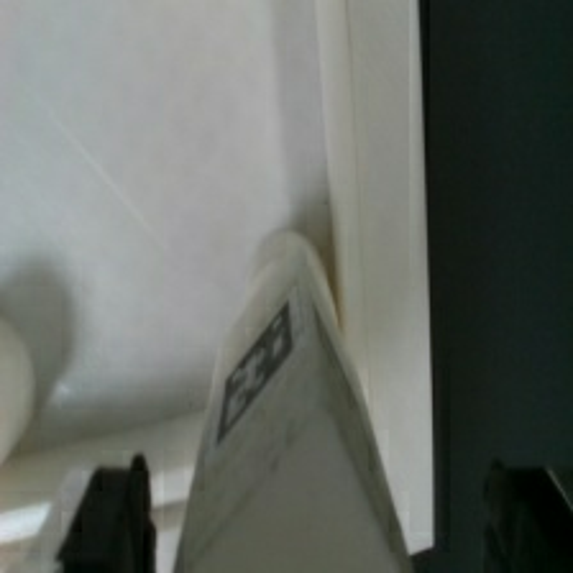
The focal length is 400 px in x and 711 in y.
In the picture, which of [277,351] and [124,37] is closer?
[277,351]

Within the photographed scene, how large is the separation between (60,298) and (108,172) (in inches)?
1.33

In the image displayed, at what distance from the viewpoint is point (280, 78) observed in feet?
0.478

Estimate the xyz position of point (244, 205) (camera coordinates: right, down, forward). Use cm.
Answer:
(-1.7, -1.6, 15.2)

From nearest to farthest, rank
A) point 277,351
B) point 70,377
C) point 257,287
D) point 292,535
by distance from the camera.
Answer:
point 292,535 < point 277,351 < point 257,287 < point 70,377

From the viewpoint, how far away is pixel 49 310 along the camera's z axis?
0.155m

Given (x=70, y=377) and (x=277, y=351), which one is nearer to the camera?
(x=277, y=351)

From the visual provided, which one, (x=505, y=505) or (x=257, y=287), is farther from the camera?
(x=257, y=287)

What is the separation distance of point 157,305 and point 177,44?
0.055m

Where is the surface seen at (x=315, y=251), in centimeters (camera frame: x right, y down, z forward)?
(1.0, -0.6, 15.2)

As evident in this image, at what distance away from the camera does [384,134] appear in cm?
12.3

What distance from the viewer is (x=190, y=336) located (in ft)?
0.519

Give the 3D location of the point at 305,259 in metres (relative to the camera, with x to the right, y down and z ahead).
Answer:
(0.005, -0.004, 0.125)

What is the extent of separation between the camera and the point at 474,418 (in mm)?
168

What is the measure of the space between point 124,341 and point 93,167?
0.126ft

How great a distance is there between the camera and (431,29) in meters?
0.146

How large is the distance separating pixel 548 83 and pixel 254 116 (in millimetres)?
109

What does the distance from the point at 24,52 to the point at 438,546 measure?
195 millimetres

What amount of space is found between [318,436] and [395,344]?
74 mm

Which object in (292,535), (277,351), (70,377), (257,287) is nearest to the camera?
(292,535)

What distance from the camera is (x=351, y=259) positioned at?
5.10 inches

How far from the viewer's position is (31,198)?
14.9 centimetres

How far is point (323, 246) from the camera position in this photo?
0.155 meters
